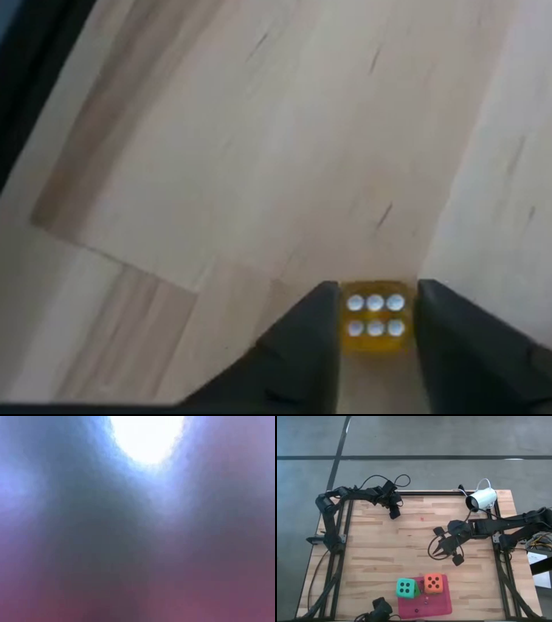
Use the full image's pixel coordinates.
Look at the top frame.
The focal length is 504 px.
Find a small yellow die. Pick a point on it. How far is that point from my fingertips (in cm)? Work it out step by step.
Where the fingertips would meet: pixel (380, 298), depth ≈ 11.0 cm
Small yellow die: pixel (374, 316), depth ≈ 10.2 cm
Forward = object depth - fingertip depth = 10.2 - 11.0 = -0.8 cm
Right of the fingertips ≈ -0.2 cm
Down from the fingertips ≈ 0.3 cm
Distance = sqrt(forward^2 + right^2 + down^2) = sqrt((-0.8)^2 + (-0.2)^2 + 0.3^2) = 0.9 cm
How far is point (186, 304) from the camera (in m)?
0.108
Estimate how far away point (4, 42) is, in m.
0.104
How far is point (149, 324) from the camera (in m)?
0.107
